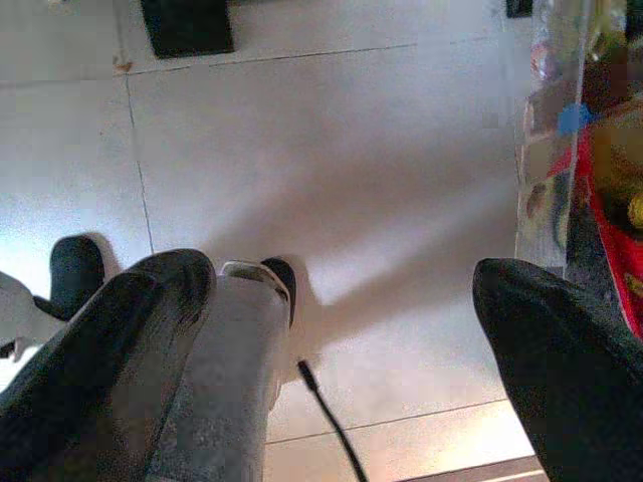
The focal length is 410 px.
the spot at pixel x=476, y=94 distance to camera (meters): 0.61
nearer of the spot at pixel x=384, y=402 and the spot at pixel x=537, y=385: spot at pixel x=537, y=385
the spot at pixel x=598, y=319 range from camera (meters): 0.07
